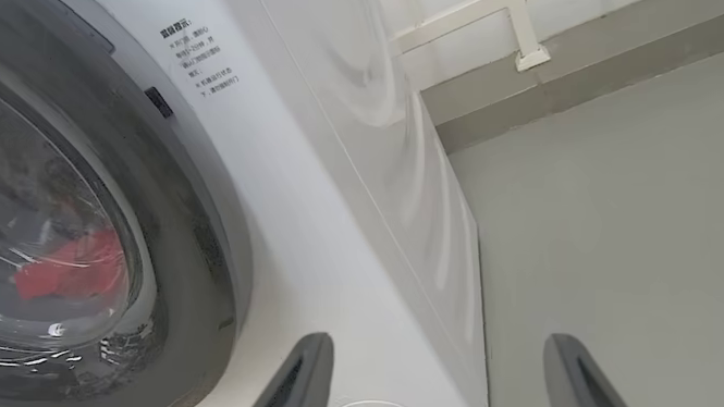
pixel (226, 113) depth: 0.373 m
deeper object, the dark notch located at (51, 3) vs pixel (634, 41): pixel (634, 41)
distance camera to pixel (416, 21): 1.163 m
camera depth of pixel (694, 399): 0.476 m
